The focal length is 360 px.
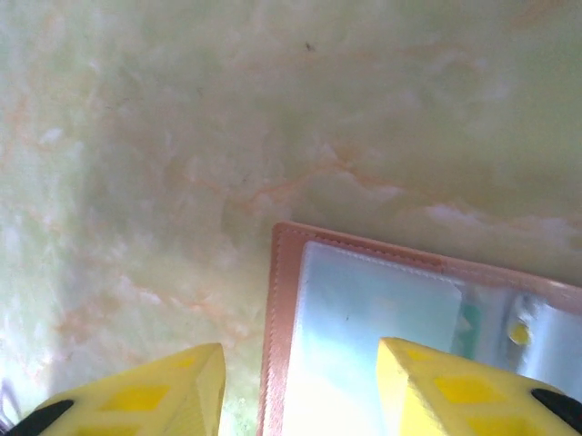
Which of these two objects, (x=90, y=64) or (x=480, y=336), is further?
(x=90, y=64)

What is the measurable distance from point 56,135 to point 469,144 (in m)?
0.229

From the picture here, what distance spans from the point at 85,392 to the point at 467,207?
0.101 meters

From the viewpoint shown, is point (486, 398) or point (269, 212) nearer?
point (486, 398)

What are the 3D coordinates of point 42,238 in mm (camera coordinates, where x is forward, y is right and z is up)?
(245, -176, -14)

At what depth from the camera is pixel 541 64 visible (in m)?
0.086

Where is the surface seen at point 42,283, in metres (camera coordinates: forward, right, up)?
(0.255, -0.183, -0.048)

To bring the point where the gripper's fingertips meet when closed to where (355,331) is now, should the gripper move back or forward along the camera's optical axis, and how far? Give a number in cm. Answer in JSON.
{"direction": "forward", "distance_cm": 3.0}

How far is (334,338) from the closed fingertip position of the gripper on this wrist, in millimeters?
38

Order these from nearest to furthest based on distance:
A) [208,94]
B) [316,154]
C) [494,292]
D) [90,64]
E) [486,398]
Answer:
[486,398]
[494,292]
[316,154]
[208,94]
[90,64]

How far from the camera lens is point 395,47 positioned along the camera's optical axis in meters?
0.103

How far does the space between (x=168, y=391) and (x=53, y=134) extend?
213mm

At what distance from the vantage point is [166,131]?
0.530 ft

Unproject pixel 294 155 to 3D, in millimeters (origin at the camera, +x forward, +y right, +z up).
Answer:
(127, 0, 23)

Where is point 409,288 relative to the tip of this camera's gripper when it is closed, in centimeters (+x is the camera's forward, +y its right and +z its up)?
(1.8, 3.5, 1.5)

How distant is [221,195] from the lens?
14.8 centimetres

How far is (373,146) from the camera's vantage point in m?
0.111

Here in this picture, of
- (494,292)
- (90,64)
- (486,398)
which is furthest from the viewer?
(90,64)

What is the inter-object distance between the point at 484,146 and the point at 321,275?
0.216 feet

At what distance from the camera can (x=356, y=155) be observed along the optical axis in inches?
4.51

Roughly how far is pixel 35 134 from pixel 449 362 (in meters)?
0.269

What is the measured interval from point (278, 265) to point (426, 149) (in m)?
0.068

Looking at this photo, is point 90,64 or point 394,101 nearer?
point 394,101

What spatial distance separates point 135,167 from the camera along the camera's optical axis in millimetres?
177

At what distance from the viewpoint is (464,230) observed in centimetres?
10.0

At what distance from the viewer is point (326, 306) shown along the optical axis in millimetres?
128

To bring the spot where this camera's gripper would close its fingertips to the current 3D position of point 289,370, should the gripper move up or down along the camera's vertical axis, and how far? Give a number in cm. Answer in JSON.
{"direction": "down", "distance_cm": 2.4}
